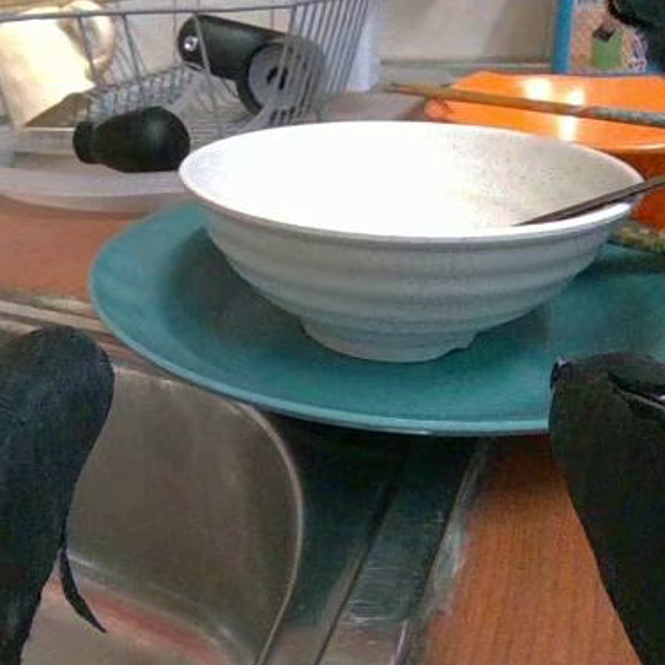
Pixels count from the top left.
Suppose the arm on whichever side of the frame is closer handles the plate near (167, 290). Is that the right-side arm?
no
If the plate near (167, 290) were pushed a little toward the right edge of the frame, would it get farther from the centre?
no
